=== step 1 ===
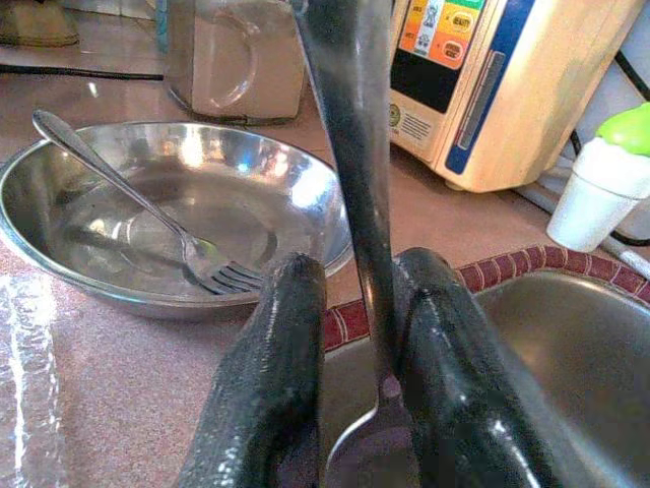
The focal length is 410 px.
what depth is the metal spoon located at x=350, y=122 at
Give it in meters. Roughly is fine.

0.06

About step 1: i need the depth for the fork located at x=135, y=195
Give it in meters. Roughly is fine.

0.22

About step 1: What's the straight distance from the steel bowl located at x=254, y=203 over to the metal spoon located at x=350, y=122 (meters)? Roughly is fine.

0.21

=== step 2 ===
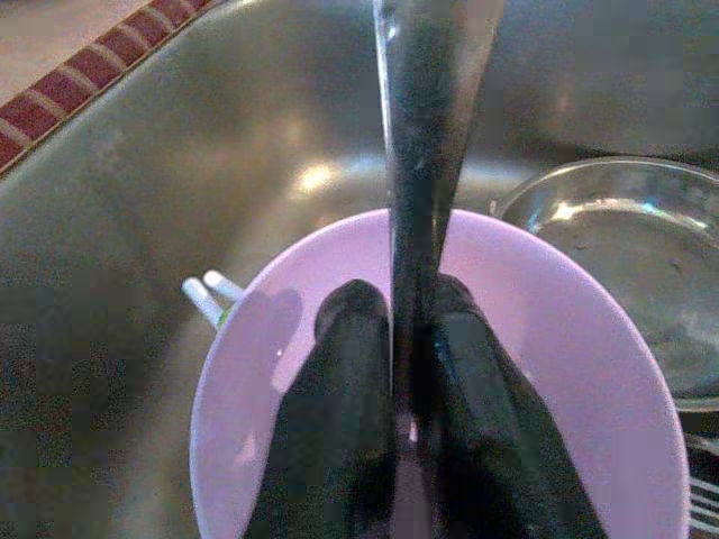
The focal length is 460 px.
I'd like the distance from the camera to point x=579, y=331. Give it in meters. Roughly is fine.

0.13

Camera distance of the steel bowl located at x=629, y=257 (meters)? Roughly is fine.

0.26

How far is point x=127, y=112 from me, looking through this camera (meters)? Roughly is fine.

0.22

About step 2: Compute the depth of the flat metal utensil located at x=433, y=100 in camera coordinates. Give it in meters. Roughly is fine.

0.06

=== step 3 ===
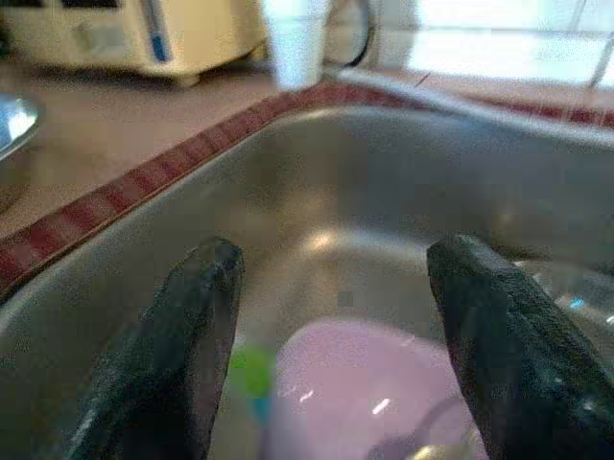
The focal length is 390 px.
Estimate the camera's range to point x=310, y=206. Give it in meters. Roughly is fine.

0.34

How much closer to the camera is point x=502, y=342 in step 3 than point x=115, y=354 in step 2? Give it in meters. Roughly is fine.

0.15

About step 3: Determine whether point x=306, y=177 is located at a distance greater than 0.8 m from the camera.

no

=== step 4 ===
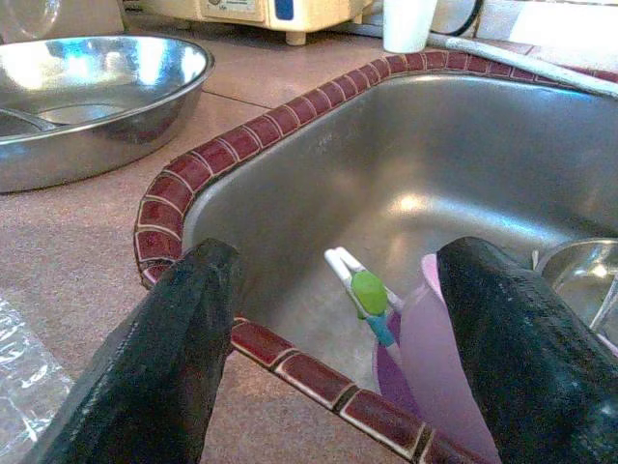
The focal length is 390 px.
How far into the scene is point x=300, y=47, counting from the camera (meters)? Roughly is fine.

0.37

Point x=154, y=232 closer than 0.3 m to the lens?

yes

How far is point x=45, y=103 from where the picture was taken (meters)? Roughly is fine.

0.25

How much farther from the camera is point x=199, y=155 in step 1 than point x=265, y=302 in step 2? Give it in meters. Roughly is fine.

0.13

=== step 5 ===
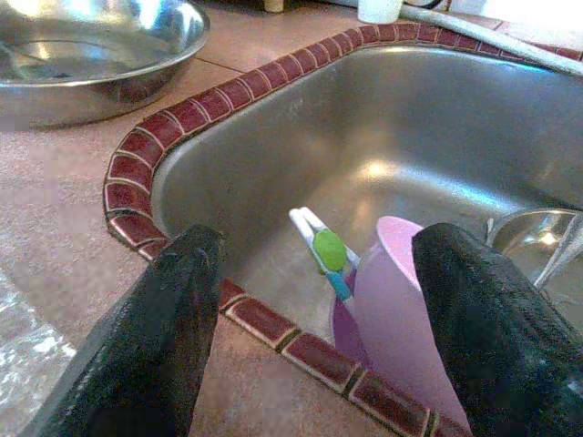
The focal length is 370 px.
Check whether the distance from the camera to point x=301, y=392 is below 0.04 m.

no

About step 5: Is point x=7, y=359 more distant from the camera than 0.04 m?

yes

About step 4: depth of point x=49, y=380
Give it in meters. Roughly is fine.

0.10

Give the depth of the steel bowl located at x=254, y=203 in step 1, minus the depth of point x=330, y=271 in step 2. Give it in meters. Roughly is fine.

0.12

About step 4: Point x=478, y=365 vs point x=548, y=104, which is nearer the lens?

point x=478, y=365

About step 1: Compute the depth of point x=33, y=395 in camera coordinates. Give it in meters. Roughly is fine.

0.14

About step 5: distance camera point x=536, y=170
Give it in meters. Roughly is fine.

0.33

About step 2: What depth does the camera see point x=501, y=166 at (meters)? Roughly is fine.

0.29

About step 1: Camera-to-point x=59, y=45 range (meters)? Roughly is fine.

0.47

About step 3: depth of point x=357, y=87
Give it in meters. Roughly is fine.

0.33

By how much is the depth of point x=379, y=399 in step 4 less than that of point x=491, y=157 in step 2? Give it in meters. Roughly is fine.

0.19

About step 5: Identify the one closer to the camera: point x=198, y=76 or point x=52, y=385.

point x=52, y=385

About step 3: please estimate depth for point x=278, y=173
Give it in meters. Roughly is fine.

0.31

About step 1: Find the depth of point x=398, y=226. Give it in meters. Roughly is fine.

0.30

